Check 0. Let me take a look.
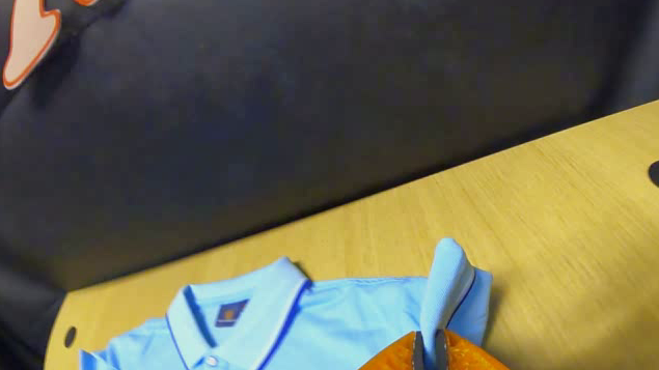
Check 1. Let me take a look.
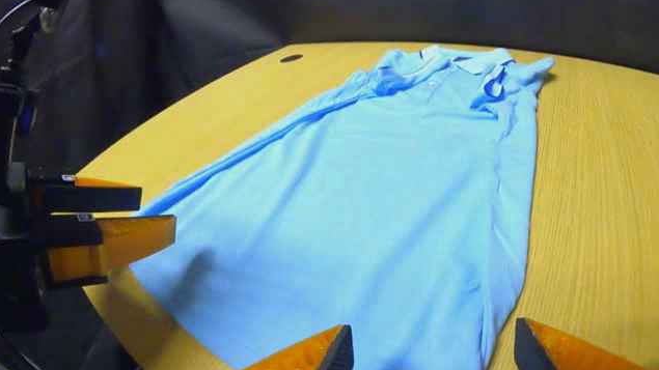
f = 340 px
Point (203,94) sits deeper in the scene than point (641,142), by 43.9 centimeters.
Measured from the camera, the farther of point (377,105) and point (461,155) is point (377,105).
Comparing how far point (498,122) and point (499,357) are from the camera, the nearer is point (499,357).
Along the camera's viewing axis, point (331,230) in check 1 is 27.1 centimeters out.
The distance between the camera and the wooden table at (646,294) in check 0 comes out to 12.4 centimeters.
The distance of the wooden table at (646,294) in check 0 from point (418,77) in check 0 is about 26.6 centimeters.
